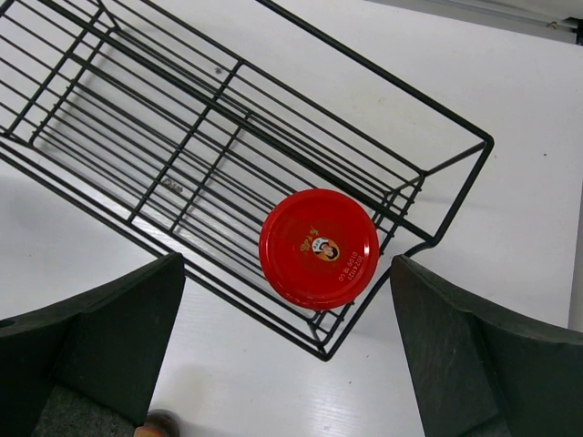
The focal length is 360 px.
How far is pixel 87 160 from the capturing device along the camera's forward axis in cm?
46.0

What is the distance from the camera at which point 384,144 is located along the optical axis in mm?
486

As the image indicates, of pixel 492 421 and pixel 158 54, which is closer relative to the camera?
pixel 492 421

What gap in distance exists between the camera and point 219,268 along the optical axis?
45.9cm

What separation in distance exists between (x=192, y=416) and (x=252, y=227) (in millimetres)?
247

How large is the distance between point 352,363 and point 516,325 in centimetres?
41.6

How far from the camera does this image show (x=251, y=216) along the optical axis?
46.5cm

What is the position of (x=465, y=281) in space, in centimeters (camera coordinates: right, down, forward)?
(22.2, 8.8, 47.5)

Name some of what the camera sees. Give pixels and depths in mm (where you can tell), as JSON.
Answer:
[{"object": "lid", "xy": [319, 248], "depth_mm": 194}, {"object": "rack", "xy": [183, 137]}]

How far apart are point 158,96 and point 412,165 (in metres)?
0.343

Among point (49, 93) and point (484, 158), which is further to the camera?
point (49, 93)

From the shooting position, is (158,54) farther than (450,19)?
No

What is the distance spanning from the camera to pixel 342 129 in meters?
0.485

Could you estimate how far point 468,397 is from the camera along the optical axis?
7.9 centimetres

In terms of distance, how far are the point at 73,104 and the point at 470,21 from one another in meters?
0.567

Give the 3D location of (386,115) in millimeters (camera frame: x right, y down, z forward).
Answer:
(120, -138, 490)

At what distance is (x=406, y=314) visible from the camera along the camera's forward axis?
12.5 cm

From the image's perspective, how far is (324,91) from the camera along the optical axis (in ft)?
1.603
